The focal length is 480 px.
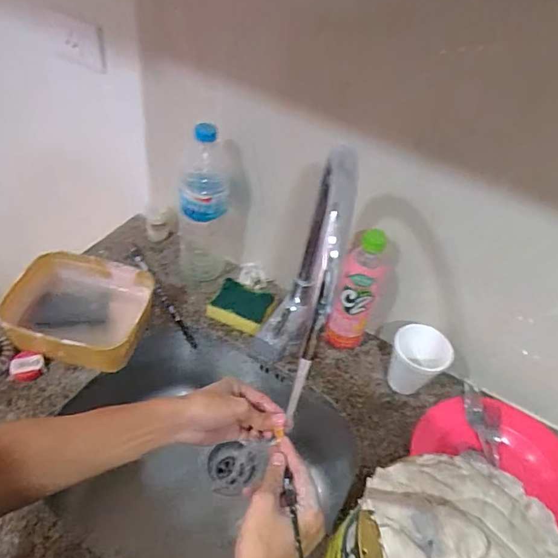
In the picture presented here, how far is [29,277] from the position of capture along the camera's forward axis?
0.739 meters

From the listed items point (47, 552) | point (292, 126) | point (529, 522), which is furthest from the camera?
point (292, 126)

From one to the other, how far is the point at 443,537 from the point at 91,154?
0.946m

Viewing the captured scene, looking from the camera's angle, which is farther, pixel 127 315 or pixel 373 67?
pixel 373 67

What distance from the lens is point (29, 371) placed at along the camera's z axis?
64.8 centimetres

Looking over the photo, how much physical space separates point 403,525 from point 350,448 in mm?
375

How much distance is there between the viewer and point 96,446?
0.458 meters

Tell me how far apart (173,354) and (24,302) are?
24.8 centimetres

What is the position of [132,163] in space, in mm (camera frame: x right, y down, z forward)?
(-305, -241, 998)

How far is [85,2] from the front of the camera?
0.714 metres

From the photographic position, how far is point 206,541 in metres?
0.724

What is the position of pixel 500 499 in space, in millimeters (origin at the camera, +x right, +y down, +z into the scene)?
(184, 184, 408)

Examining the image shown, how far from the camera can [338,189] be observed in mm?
409

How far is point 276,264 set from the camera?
2.685 feet

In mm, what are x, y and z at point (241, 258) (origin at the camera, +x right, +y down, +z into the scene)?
(-66, -34, 830)

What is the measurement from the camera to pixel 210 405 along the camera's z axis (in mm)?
512

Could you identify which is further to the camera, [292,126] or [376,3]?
[376,3]

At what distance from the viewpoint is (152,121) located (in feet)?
2.917

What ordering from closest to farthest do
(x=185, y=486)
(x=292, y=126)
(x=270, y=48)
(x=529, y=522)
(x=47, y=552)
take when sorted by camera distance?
1. (x=529, y=522)
2. (x=47, y=552)
3. (x=292, y=126)
4. (x=185, y=486)
5. (x=270, y=48)

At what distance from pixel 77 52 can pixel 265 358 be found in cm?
58.3

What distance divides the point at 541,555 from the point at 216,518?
0.493 meters

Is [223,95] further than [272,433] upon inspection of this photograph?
Yes

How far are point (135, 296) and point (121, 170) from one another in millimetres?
384
